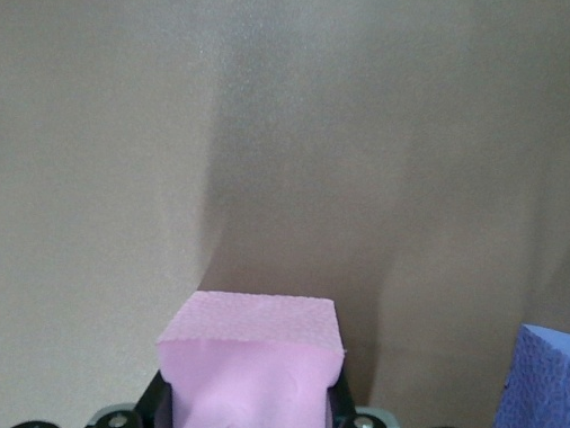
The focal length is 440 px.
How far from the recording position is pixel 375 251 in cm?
18.3

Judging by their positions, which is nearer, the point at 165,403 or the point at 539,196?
the point at 165,403

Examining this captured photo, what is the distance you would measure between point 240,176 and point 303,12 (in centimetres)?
6.9

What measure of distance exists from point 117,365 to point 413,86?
0.575ft

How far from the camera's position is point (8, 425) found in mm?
198

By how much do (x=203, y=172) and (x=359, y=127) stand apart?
6.7 centimetres

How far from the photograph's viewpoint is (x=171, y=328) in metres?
0.140

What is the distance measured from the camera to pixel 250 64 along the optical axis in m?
0.179

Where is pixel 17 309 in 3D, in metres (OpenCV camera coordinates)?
(-0.121, 0.043, 0.193)

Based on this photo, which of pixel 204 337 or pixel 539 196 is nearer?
pixel 204 337

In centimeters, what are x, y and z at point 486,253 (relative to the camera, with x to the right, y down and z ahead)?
(8.3, 1.7, 18.1)

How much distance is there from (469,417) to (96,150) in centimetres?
19.9

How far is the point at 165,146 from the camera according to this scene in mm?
183

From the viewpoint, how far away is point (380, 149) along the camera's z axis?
180 mm

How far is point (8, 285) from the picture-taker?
0.192 metres

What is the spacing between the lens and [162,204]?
0.186 meters

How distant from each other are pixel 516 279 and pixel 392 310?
2.08 inches

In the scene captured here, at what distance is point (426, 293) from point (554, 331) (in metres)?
0.056

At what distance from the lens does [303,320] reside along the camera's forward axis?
0.155 meters

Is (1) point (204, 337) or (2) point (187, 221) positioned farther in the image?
(2) point (187, 221)

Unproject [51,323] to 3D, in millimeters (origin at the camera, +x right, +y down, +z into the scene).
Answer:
(-106, 50, 193)
